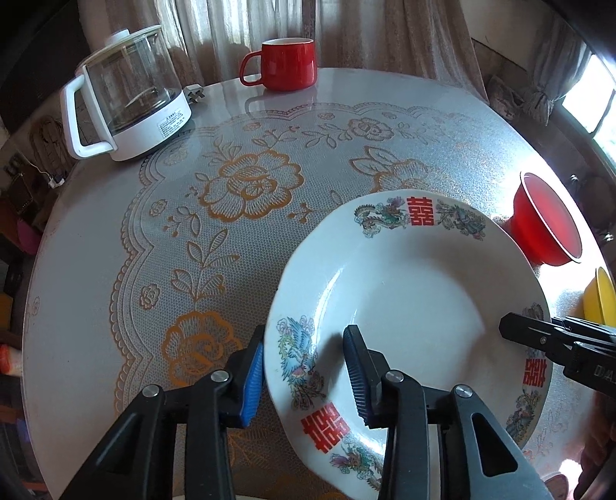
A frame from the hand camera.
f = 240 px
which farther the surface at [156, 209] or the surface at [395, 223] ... The surface at [156, 209]
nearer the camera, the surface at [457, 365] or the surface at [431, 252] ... The surface at [457, 365]
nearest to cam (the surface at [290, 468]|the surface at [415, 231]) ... The surface at [290, 468]
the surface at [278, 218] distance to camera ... 177 mm
